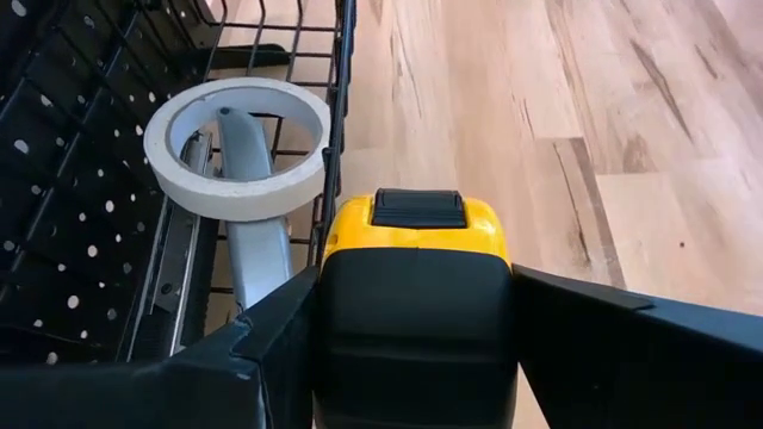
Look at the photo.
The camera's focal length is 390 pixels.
Q1. By how much, and which way, is the grey-blue utility knife located at (258, 243) off to the side of the gripper?
A1. Left 66 mm.

